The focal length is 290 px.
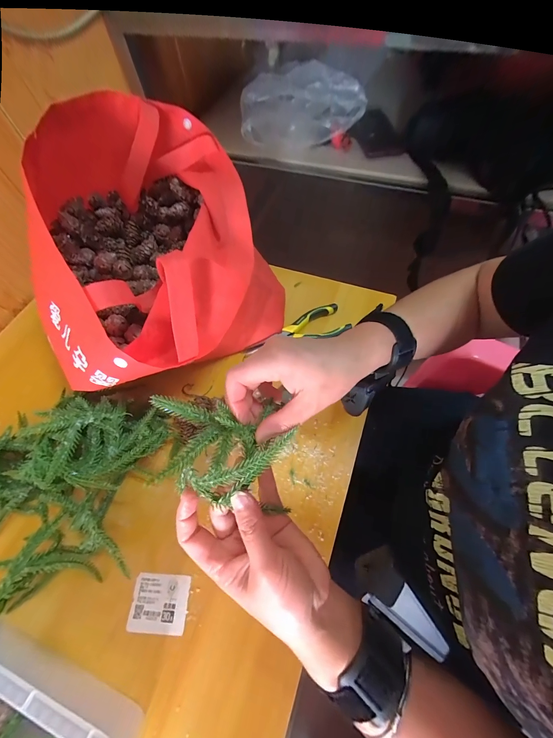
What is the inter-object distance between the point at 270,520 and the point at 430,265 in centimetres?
65.6

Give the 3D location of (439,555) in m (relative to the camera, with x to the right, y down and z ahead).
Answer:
(0.156, 0.179, 0.275)

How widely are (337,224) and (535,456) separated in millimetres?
684

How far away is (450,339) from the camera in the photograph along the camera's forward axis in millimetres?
310

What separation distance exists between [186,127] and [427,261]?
1.735 feet

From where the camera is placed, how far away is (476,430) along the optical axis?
0.22m

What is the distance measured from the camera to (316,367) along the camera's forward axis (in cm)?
21.7

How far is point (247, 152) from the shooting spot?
1.978 ft

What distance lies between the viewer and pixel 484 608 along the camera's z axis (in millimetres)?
171

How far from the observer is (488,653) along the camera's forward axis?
16.7 centimetres

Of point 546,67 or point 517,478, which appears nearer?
point 517,478

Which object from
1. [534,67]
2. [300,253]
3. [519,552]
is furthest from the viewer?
[300,253]

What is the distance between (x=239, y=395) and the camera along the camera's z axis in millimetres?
218

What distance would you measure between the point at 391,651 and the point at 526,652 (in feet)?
0.29

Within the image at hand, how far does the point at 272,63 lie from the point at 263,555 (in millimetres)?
1083

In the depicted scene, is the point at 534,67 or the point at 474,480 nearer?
the point at 474,480

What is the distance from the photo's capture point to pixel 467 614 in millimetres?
184

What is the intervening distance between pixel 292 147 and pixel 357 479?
634 mm

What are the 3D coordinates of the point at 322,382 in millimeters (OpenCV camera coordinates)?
(35, 11, 221)

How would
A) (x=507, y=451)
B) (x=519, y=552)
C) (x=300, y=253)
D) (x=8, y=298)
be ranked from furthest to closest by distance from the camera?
(x=300, y=253), (x=8, y=298), (x=507, y=451), (x=519, y=552)

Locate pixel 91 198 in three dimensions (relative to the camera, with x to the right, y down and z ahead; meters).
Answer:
(-0.266, -0.246, 0.413)

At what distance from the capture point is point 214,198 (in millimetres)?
362

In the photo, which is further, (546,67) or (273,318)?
(546,67)
